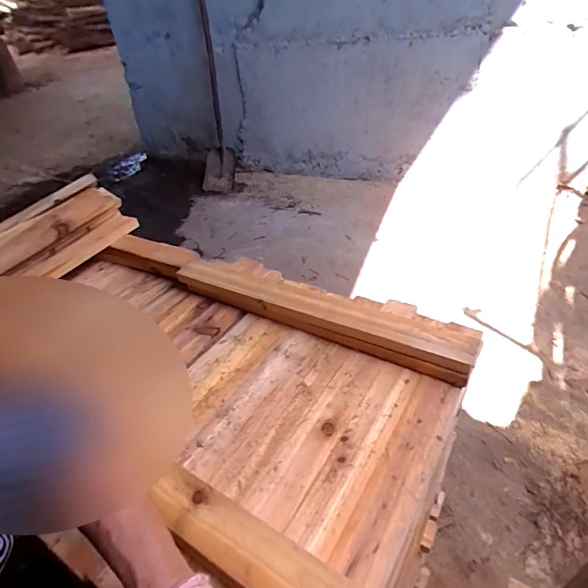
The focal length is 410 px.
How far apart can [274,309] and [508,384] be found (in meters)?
1.38

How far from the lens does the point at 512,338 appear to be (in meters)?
1.84

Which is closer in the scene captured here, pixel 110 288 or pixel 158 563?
pixel 158 563

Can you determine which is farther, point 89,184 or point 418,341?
point 89,184

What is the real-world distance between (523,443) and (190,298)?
1.35m

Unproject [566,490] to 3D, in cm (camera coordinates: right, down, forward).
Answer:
(88.2, 63.8, 133.1)

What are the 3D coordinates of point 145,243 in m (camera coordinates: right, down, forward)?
(-0.309, -0.106, 0.856)

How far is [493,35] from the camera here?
7.681 ft

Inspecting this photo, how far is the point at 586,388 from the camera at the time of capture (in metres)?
1.61

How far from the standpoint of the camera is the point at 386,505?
1.389 feet

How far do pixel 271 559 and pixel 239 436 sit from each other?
0.527 ft

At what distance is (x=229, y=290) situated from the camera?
2.261 feet

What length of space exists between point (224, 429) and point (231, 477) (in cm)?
6.6

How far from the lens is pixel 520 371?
1.69m

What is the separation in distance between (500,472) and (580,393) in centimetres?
49.5

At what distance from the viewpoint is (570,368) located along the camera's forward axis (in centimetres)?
168.0

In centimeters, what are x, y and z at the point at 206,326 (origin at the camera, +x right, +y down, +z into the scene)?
(-14.4, 5.3, 67.5)

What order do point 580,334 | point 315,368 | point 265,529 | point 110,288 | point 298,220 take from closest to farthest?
point 265,529 → point 315,368 → point 110,288 → point 580,334 → point 298,220

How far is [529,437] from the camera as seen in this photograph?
4.846 feet

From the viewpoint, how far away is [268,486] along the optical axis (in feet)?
1.49

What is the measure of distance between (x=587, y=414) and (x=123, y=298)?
1.65m

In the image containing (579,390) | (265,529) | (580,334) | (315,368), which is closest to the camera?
(265,529)

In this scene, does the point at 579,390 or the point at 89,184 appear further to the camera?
the point at 579,390
